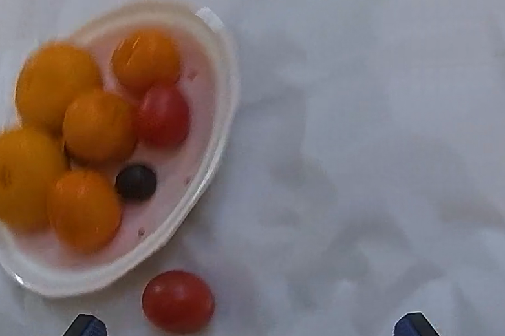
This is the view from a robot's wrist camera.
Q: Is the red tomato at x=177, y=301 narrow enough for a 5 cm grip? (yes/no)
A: Yes
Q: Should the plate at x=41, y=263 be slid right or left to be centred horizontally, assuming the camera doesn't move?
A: Right
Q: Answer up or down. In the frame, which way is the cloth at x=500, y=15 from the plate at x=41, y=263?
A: Up
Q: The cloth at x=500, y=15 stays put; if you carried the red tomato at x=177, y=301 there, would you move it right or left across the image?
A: Right
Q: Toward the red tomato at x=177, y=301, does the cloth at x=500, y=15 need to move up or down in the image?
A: Down
